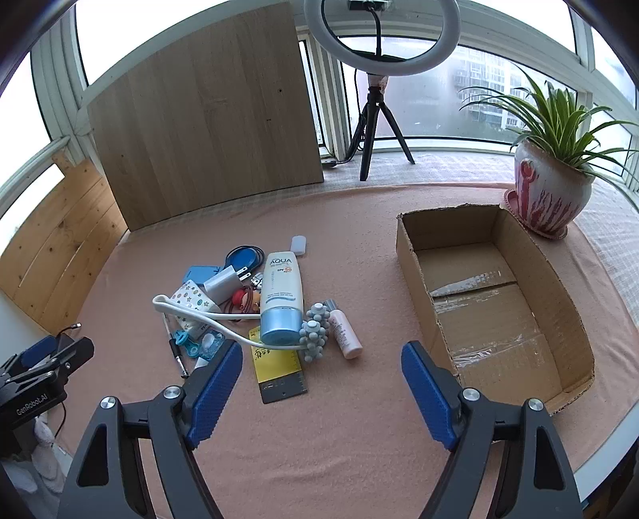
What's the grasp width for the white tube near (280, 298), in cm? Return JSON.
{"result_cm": 5}
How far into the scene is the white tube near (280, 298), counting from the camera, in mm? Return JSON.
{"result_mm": 254}
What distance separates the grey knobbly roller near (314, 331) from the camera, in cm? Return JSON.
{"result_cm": 22}
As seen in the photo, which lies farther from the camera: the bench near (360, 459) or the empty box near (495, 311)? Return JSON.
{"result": "empty box"}
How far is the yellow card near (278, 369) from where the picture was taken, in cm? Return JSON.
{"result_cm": 25}
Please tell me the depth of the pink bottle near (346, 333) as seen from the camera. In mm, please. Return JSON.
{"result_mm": 241}
